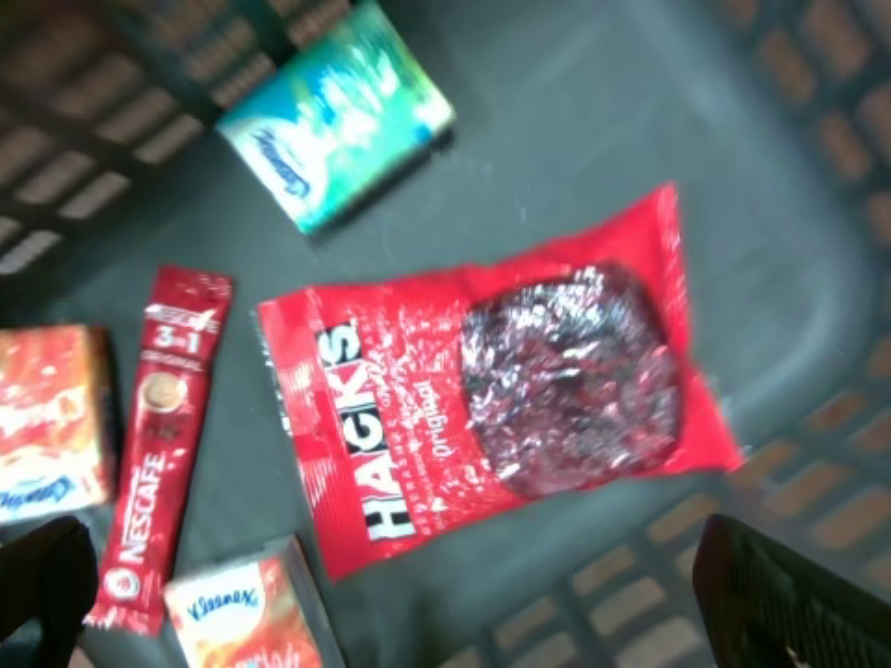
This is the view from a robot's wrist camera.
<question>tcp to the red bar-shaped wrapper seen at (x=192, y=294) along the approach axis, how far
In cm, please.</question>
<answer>16.2 centimetres</answer>
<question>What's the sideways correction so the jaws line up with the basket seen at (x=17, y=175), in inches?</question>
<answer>left by 4.8 inches</answer>
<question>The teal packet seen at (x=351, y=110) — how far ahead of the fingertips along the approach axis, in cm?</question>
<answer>16.4 centimetres</answer>
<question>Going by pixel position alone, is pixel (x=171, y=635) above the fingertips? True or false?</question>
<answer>false</answer>
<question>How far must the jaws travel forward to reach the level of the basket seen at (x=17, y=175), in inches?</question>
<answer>4.9 inches</answer>
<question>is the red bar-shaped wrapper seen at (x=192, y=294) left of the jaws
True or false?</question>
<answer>true</answer>
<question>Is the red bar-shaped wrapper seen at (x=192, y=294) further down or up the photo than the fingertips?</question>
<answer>up</answer>
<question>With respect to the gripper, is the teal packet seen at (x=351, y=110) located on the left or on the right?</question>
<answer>left</answer>
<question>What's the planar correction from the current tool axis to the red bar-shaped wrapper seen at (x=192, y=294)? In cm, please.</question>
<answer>left by 8.5 centimetres / down by 2.3 centimetres</answer>
